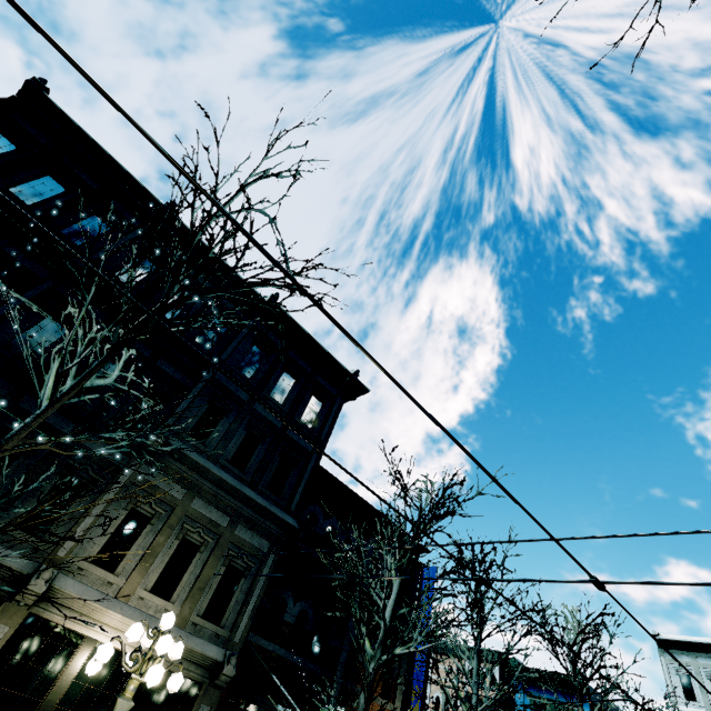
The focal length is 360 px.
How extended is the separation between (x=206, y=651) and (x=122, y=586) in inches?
106

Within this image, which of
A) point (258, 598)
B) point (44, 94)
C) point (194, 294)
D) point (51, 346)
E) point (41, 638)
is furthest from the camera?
point (44, 94)

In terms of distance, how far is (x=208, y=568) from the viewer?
995cm

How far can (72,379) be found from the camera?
7.58m

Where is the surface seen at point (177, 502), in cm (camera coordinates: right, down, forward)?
(-503, 415, 1003)

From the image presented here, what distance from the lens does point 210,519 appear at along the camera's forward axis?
34.3ft

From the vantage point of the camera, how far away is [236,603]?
33.7ft

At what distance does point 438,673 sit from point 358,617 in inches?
182

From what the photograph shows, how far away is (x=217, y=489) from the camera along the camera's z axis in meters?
10.9

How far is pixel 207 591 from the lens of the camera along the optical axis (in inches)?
389

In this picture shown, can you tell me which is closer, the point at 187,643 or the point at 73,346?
the point at 187,643

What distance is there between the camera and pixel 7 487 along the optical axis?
8.21 meters

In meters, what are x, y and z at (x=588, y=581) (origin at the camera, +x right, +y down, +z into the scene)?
(2.42, 2.35, 3.69)

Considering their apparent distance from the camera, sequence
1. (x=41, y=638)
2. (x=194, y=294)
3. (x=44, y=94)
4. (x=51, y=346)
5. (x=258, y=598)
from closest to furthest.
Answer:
1. (x=194, y=294)
2. (x=41, y=638)
3. (x=51, y=346)
4. (x=258, y=598)
5. (x=44, y=94)

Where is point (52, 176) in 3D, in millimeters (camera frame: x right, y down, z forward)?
(-9826, -5824, 11539)

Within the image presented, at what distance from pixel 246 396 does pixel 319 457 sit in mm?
3771

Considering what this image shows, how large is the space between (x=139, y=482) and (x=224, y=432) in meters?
2.85

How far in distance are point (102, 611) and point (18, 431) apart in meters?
5.03

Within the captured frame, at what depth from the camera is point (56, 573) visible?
25.4 ft

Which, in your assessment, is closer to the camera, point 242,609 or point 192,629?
point 192,629

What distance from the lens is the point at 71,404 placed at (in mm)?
9625

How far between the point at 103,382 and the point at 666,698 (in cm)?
3391

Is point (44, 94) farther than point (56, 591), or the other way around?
point (44, 94)
